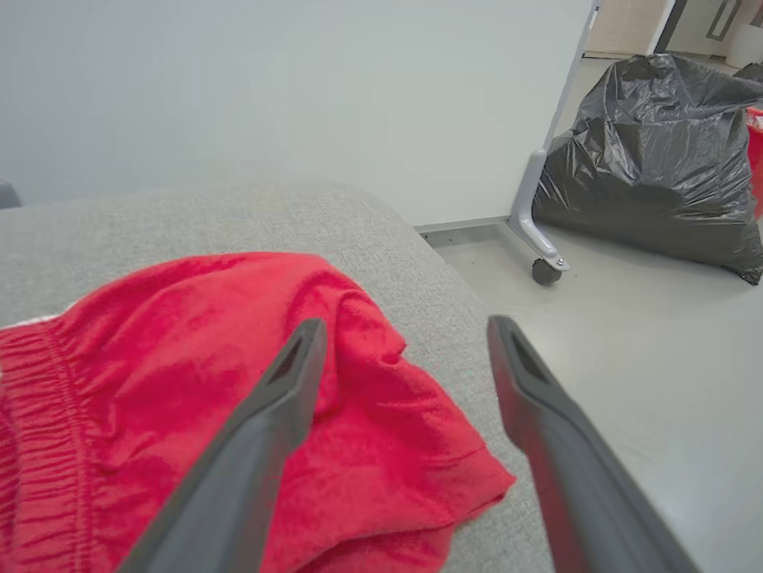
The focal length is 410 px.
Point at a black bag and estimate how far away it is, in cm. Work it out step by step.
Location: (646, 172)
Edge pixels: (645, 247), (699, 63)
Size in pixels = √((699 - 645)² + (247 - 63)²) = 192 px
True size ≈ 44.3 cm
Distance from the camera = focal length · true size / size in pixels = 410 · 44.3 / 192 = 94.6 cm
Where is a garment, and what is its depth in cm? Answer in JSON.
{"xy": [125, 377], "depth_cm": 15.4}
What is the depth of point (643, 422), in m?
0.699
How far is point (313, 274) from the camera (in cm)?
17.6
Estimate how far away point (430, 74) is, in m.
0.706
